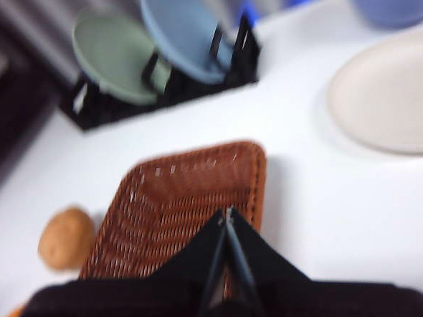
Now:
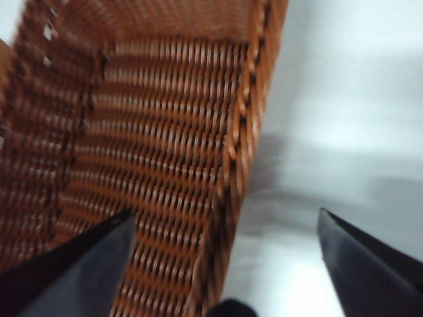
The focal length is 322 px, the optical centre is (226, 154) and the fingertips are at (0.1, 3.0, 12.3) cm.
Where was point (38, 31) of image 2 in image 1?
[127, 196]
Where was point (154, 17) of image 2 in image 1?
[194, 183]
